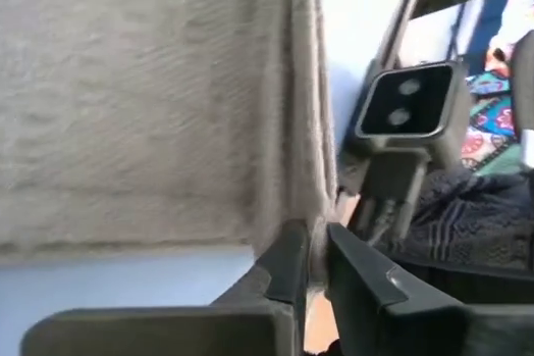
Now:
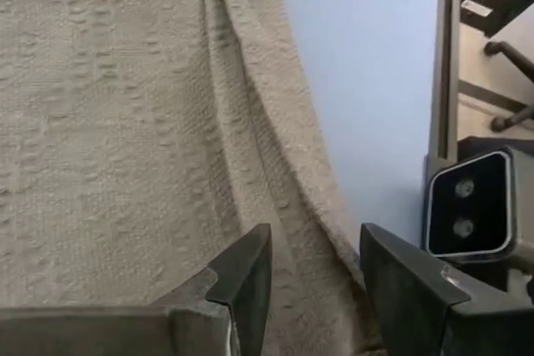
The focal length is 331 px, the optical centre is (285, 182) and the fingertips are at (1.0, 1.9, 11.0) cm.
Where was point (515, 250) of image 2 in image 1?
[442, 137]
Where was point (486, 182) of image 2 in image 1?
[430, 85]
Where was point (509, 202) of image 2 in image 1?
[447, 103]
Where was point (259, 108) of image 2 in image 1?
out of view
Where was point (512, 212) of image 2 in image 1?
[446, 111]
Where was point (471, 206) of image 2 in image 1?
[410, 102]
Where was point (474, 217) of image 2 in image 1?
[410, 111]
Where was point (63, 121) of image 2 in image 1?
out of view
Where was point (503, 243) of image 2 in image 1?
[433, 132]
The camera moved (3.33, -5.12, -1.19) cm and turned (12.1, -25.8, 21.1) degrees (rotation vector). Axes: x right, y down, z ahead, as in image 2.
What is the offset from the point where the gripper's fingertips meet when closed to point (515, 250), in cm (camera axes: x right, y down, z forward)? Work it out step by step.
In image 1: (442, 137)
Lens distortion: small
Corrected for the turn = (442, 137) rotated by (-12.1, 25.8, -21.1) degrees = (652, 96)
Shift in y = 96 - 250 = -154 px
Pixels from centre = 96 - 182 = -86 px
Depth = (focal length * move down - pixels from centre * move ahead) / shift = (331 * (-5.12) - (-86) * (-1.19)) / (-154) = (-1694.72 - 102.34) / (-154) = -1797.06 / (-154) = 11.7 cm
Right of the camera = (x - centre x) * depth / focal length = (515 - 285) * 11.7 / 331 = 8.1 cm
Down from the camera = (y - centre y) * depth / focal length = (250 - 182) * 11.7 / 331 = 2.4 cm
Offset = (right, down, depth) - fingertips = (8.1, 2.4, 11.7) - (1.0, 1.9, 11.0) = (7.1, 0.5, 0.7) cm
Between the fingers? no
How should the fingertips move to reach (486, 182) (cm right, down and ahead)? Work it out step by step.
In image 1: (430, 85)
Lens distortion: small
Corrected for the turn = (430, 85) rotated by (-12.1, 25.8, -21.1) degrees = (593, 48)
Shift in y = 48 - 182 = -134 px
Pixels from centre = 48 - 182 = -134 px
Depth = (focal length * move down - pixels from centre * move ahead) / shift = (331 * (-5.12) - (-134) * (-1.19)) / (-134) = (-1694.72 - 159.46) / (-134) = -1854.18 / (-134) = 13.8 cm
Right of the camera = (x - centre x) * depth / focal length = (486 - 285) * 13.8 / 331 = 8.4 cm
Down from the camera = (y - centre y) * depth / focal length = (182 - 182) * 13.8 / 331 = 0.0 cm
Offset = (right, down, depth) - fingertips = (8.4, 0.0, 13.8) - (1.0, 1.9, 11.0) = (7.4, -1.9, 2.8) cm
Between the fingers? no
